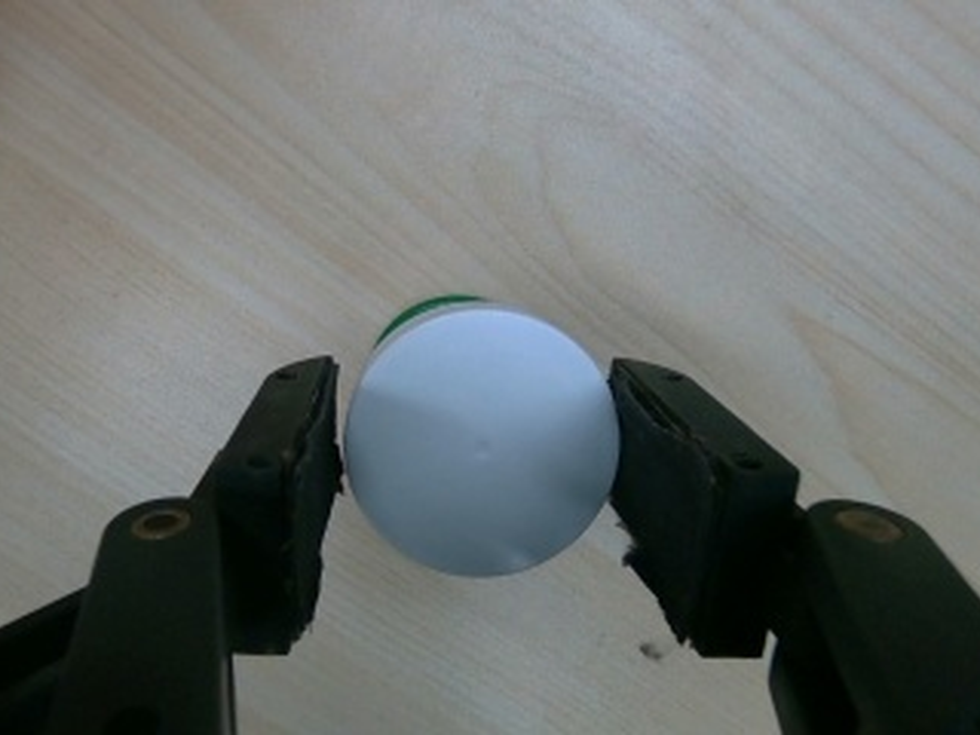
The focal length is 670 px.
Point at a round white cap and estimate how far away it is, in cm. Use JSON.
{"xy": [482, 436], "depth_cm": 8.8}
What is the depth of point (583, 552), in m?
0.16
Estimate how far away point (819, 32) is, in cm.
14.0
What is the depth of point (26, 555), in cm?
15.4
